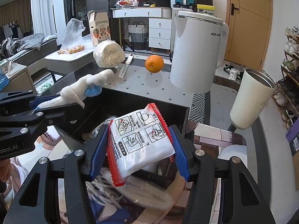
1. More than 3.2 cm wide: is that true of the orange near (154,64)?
yes
